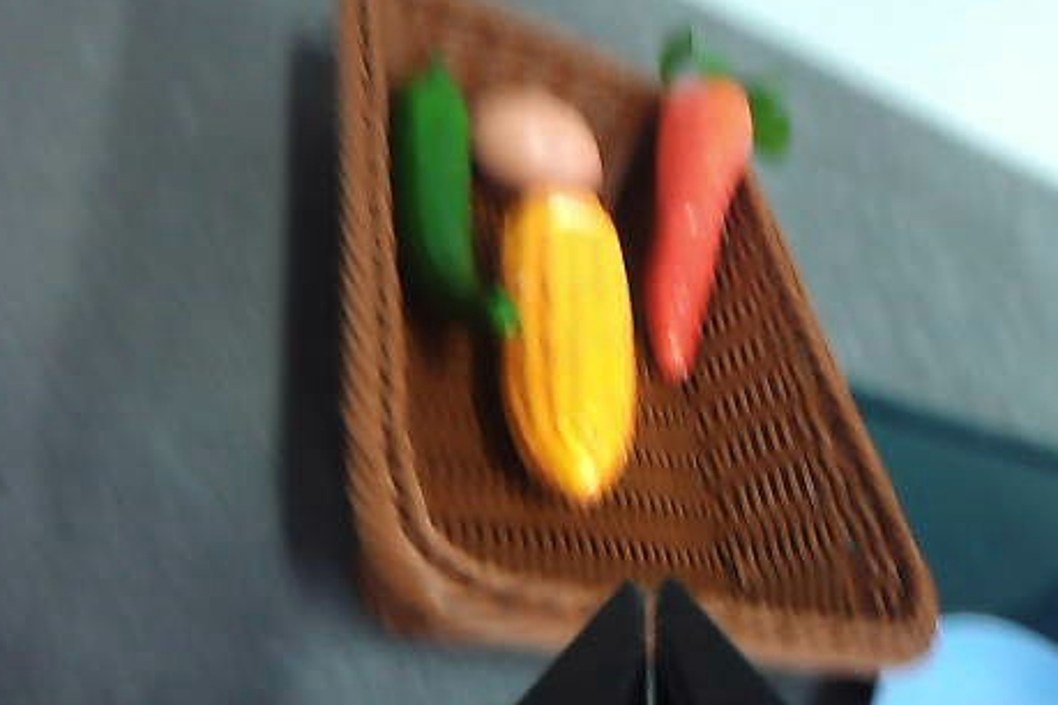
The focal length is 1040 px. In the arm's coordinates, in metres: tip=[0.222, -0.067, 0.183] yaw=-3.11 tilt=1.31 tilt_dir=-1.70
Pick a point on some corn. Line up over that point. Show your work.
Corn: at (568, 346)
Going straight down, the gripper lands: below the picture
Error right in the picture ≈ 0.029 m
Error up in the picture ≈ 0.184 m
Picture right, in the arm's axes = (cos(yaw), sin(yaw)) = (cos(-3.11), sin(-3.11)) = (-1.000, -0.032)
Picture up, in the arm's axes = (-sin(yaw), cos(yaw)) = (0.032, -1.000)
Move = error right × picture right + error up × picture up = 0.029 × (-1.000, -0.032) + 0.184 × (0.032, -1.000) = (-0.023, -0.185) m
Goal = tip + move = (0.222, -0.067) + (-0.023, -0.185) = (0.199, -0.252) m
Distance to move = √((-0.023)² + (-0.185)²) = 0.186 m
Lined up before the move (within 0.02 m)? 0.186 ≥ 0.02, so no
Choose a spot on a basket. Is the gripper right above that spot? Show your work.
Basket: at (807, 542)
Going straight down, the gripper lands: below the picture
Error right in the picture ≈ 0.138 m
Error up in the picture ≈ 0.172 m
Picture right, in the arm's axes = (cos(yaw), sin(yaw)) = (cos(-3.11), sin(-3.11)) = (-1.000, -0.032)
Picture up, in the arm's axes = (-sin(yaw), cos(yaw)) = (0.032, -1.000)
Move = error right × picture right + error up × picture up = 0.138 × (-1.000, -0.032) + 0.172 × (0.032, -1.000) = (-0.132, -0.176) m
Goal = tip + move = (0.222, -0.067) + (-0.132, -0.176) = (0.090, -0.243) m
Distance to move = √((-0.132)² + (-0.176)²) = 0.220 m
Lined up (within 0.02 m)? 0.220 ≥ 0.02, so no
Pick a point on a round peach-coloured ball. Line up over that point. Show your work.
Round peach-coloured ball: at (538, 143)
Going straight down, the gripper lands: below the picture
Error right in the picture ≈ 0.008 m
Error up in the picture ≈ 0.307 m
Picture right, in the arm's axes = (cos(yaw), sin(yaw)) = (cos(-3.11), sin(-3.11)) = (-1.000, -0.032)
Picture up, in the arm's axes = (-sin(yaw), cos(yaw)) = (0.032, -1.000)
Move = error right × picture right + error up × picture up = 0.008 × (-1.000, -0.032) + 0.307 × (0.032, -1.000) = (0.002, -0.307) m
Goal = tip + move = (0.222, -0.067) + (0.002, -0.307) = (0.224, -0.374) m
Distance to move = √(0.002² + (-0.307)²) = 0.307 m
Lined up before the move (within 0.02 m)? 0.307 ≥ 0.02, so no
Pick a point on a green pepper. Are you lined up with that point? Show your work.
Green pepper: at (443, 187)
Going straight down, the gripper lands: below the picture
Error right in the picture ≈ -0.022 m
Error up in the picture ≈ 0.255 m
Picture right, in the arm's axes = (cos(yaw), sin(yaw)) = (cos(-3.11), sin(-3.11)) = (-1.000, -0.032)
Picture up, in the arm's axes = (-sin(yaw), cos(yaw)) = (0.032, -1.000)
Move = error right × picture right + error up × picture up = -0.022 × (-1.000, -0.032) + 0.255 × (0.032, -1.000) = (0.030, -0.254) m
Goal = tip + move = (0.222, -0.067) + (0.030, -0.254) = (0.252, -0.321) m
Distance to move = √(0.030² + (-0.254)²) = 0.256 m
Lined up (within 0.02 m)? 0.256 ≥ 0.02, so no
